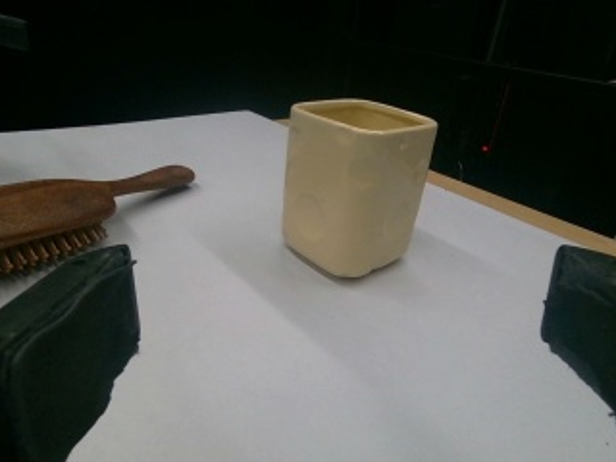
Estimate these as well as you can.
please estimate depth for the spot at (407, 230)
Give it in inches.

It's about 12.0 inches away.

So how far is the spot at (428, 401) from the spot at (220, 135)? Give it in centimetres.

~47.0 centimetres

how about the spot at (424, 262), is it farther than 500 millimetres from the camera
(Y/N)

N.

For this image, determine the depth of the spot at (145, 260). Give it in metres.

That's 0.302 metres.

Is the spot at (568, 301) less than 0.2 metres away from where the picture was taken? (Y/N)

Y.

